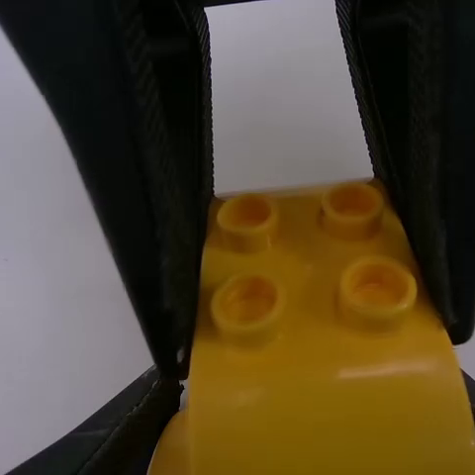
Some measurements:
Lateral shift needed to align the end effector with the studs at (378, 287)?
right by 12 millimeters
